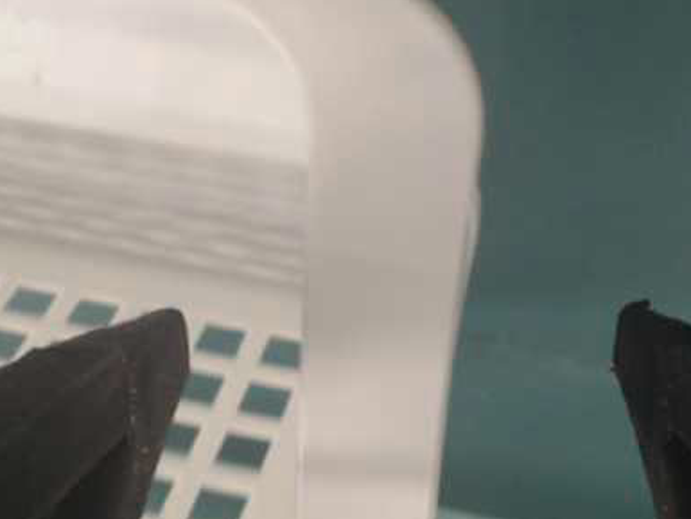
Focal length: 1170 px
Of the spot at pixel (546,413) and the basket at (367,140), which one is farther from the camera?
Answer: the spot at pixel (546,413)
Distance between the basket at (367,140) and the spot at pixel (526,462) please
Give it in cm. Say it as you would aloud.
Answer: nineteen centimetres
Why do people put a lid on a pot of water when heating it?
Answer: A lid traps heat, so the water boils sooner.
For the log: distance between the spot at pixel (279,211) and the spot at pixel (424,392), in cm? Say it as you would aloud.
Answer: twelve centimetres
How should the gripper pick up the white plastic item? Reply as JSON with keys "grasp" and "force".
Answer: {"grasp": "close the fingers around its rim", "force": "gentle but firm"}
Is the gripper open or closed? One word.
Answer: Open
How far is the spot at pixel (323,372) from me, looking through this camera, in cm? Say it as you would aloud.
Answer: thirteen centimetres
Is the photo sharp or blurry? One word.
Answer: Blurry
